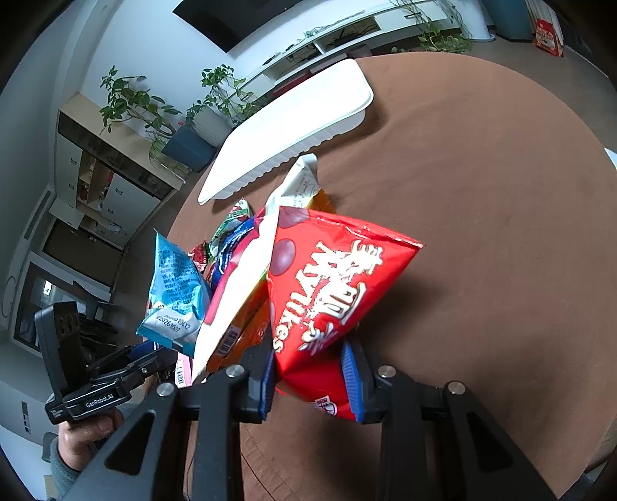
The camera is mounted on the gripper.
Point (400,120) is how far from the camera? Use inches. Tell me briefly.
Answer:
The z-distance from the camera to point (400,120) is 6.9 in.
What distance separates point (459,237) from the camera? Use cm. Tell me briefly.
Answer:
Looking through the camera, point (459,237) is about 11.2 cm away.
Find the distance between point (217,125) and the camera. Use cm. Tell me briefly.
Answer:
The depth of point (217,125) is 172.1 cm.
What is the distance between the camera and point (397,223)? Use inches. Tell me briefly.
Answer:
From where the picture was taken, point (397,223) is about 5.5 in away.
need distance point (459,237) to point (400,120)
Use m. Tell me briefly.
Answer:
distance from point (459,237) to point (400,120) is roughly 0.135 m
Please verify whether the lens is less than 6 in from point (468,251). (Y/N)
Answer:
Y.
